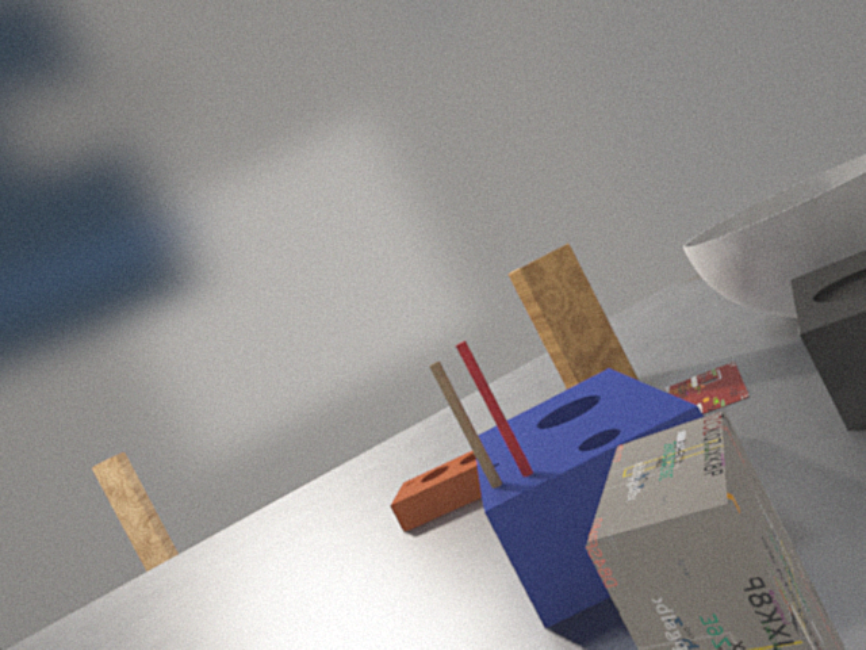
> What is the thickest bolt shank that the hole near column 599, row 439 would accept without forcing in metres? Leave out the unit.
0.02
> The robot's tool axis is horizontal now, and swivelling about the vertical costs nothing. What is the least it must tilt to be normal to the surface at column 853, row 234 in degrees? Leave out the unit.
15
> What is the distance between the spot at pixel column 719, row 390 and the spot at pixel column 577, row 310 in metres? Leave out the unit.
0.14
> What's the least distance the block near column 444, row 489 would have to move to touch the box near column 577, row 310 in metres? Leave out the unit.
0.08
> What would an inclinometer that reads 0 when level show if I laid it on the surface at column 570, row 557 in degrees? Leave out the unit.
90
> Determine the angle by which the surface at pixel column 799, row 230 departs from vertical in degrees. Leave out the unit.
5
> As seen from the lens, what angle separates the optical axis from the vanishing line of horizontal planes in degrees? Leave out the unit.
1
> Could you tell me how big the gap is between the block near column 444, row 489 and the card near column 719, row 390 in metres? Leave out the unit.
0.11
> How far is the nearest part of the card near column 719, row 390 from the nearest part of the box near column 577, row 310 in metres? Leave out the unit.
0.06
